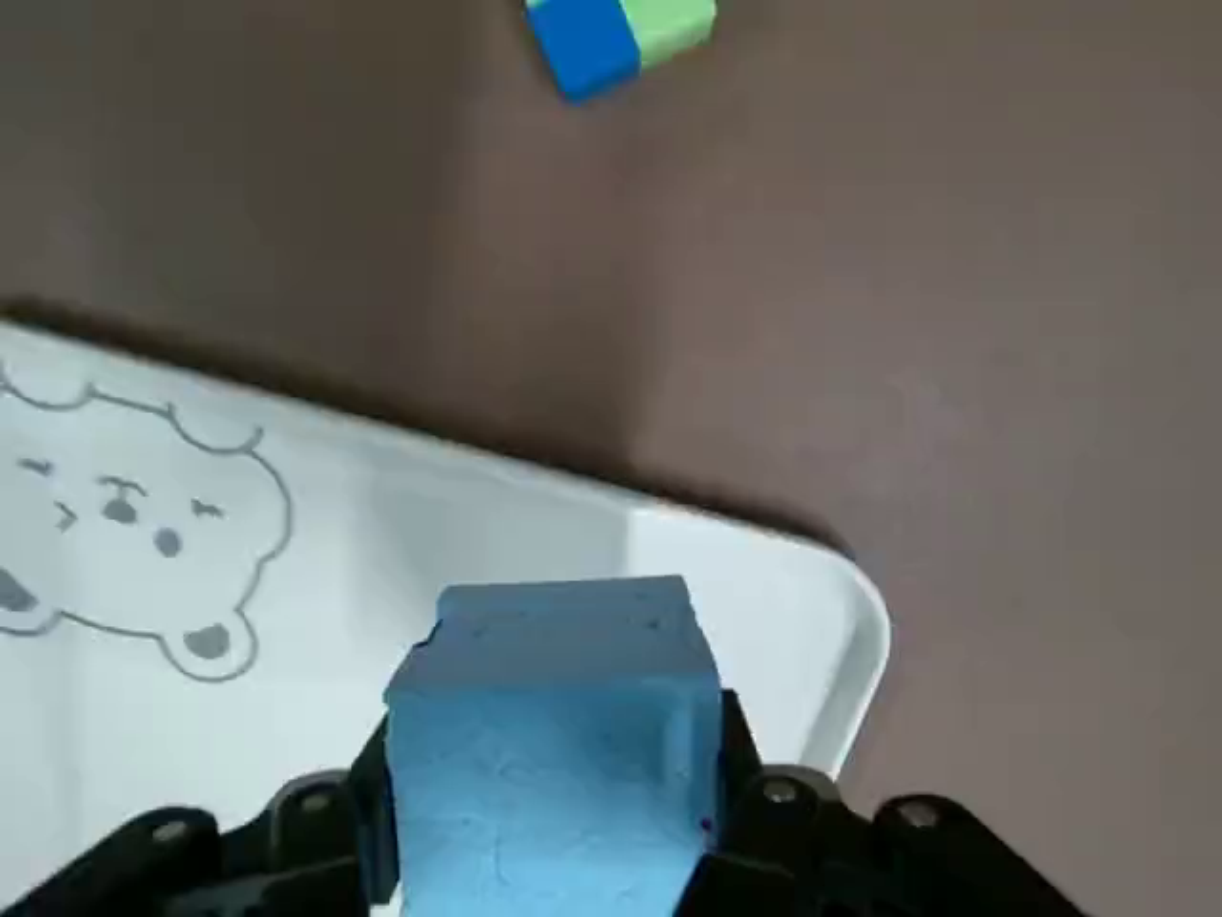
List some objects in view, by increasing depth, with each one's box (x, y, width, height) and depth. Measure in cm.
blue and green block: [527, 0, 189, 101], 16.9 cm
white tray: [0, 323, 890, 579], 22.6 cm

